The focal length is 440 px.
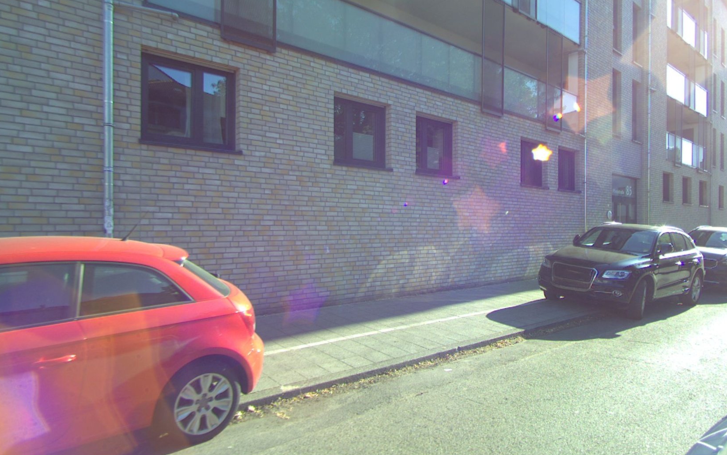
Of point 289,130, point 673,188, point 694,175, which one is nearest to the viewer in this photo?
point 289,130

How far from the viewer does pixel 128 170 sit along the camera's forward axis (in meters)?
5.74

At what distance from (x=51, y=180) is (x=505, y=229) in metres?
9.48

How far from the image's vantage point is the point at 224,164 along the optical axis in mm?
6546

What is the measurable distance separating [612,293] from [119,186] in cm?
798

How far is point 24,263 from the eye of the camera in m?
2.71

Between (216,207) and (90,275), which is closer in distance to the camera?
(90,275)

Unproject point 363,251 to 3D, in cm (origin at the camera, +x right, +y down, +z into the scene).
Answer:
(1, 43, 826)

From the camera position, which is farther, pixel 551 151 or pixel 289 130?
pixel 551 151

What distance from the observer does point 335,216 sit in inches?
309

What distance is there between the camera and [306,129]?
24.3 feet

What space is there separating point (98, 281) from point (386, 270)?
6182 millimetres

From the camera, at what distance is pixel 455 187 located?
9949mm

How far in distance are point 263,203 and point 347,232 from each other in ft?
5.70

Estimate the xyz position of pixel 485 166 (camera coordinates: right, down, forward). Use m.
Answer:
(2.95, -1.42, 10.65)

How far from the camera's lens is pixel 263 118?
6.96 metres

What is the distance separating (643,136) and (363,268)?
582 inches

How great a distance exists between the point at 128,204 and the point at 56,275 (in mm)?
3192

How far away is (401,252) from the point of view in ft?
29.0

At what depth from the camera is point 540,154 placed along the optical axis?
41.3ft

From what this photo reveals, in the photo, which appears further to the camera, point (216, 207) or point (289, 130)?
point (289, 130)

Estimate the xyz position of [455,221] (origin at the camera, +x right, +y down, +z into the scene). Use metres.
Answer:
(2.08, -0.14, 9.94)

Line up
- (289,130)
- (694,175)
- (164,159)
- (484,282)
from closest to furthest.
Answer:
(164,159) → (289,130) → (484,282) → (694,175)
